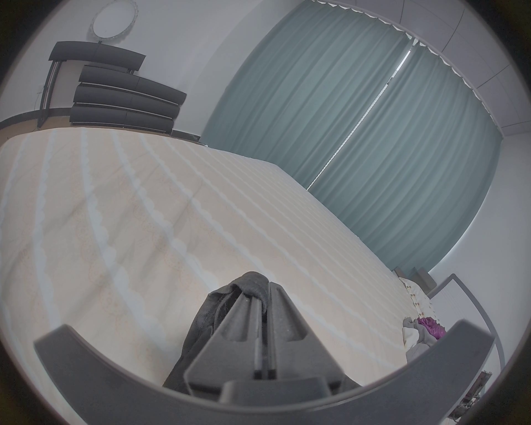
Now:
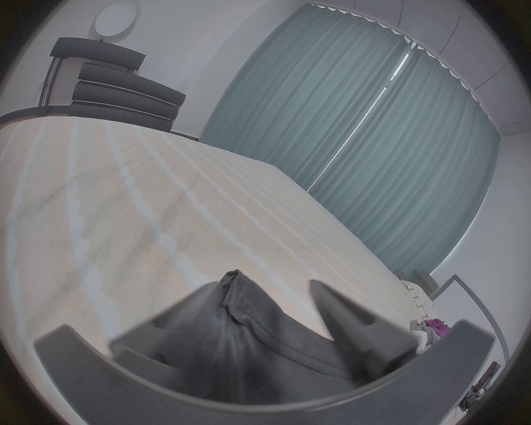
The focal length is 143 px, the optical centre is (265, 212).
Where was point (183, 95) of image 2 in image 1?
[184, 94]
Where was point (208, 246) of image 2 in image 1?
[212, 247]
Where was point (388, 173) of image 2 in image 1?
[389, 171]
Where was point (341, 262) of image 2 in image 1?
[335, 260]
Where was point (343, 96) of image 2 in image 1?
[344, 94]
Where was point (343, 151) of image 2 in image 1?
[344, 149]
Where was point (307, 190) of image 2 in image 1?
[307, 188]
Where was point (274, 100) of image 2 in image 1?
[275, 98]
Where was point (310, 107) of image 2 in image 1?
[311, 105]
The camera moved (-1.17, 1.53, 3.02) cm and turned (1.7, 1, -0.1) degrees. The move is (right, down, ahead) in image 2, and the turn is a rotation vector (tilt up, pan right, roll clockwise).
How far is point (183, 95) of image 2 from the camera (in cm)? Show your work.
In image 1: (184, 94)
Lens distortion: too large to triangulate
Depth ≈ 122.0 cm
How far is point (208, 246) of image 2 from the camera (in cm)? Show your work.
In image 1: (212, 247)
Lens distortion: small
Corrected for the turn = (212, 247) rotated by (-1.7, -1, 0.1) degrees = (209, 252)
Disparity in y = 252 − 246 = 6 px, too small to triangulate
Depth ≈ 15.4 cm
